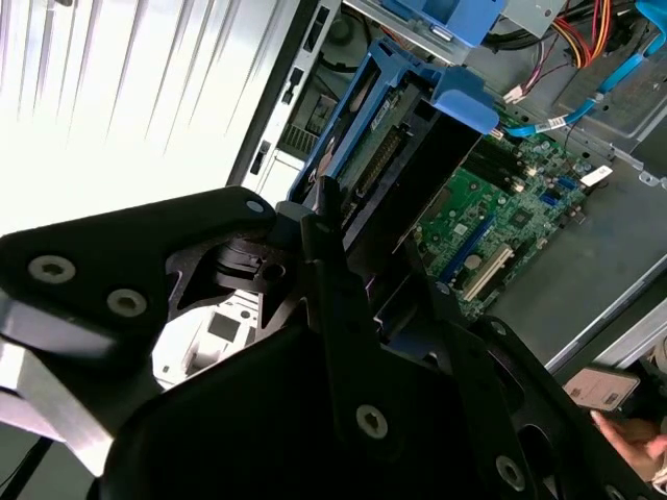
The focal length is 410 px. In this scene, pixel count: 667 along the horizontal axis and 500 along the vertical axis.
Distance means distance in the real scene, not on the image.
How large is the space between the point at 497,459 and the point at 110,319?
0.227 ft

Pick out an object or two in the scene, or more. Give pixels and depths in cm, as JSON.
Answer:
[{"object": "disk", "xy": [380, 171], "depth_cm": 13.9}]

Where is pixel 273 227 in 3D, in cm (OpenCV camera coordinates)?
(-1.6, -0.6, 11.3)

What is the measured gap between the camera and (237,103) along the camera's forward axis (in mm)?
437

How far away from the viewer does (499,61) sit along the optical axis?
399 millimetres

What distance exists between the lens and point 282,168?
305 millimetres

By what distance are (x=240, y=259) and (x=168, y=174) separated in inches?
16.47

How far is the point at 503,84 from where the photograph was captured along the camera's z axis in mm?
409

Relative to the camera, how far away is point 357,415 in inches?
2.61

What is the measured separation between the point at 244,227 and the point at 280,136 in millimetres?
200

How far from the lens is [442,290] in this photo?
12.5 cm

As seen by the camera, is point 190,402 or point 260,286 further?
point 260,286

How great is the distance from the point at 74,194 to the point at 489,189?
0.490 metres

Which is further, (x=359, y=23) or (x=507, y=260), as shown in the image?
(x=507, y=260)

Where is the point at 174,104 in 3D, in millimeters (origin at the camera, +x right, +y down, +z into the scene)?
(-169, -154, 439)

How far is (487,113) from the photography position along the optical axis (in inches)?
4.63

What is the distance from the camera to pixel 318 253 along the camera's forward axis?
0.103 metres
